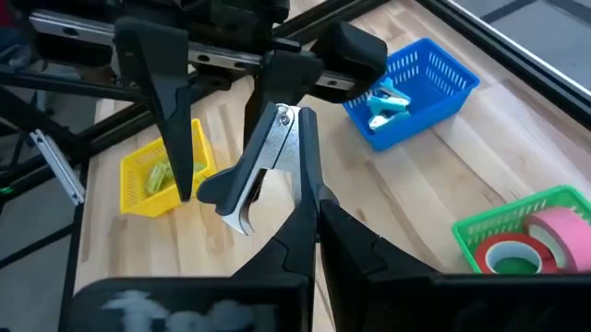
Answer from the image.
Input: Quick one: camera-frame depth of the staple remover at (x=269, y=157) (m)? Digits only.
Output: 0.130
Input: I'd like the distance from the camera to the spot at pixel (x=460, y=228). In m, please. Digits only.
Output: 0.285
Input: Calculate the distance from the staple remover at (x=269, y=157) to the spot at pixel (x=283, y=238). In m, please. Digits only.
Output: 0.060
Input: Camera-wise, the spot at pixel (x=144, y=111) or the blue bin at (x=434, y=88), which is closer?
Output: blue bin at (x=434, y=88)
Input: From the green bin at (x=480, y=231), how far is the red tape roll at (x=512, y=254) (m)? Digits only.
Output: 0.033
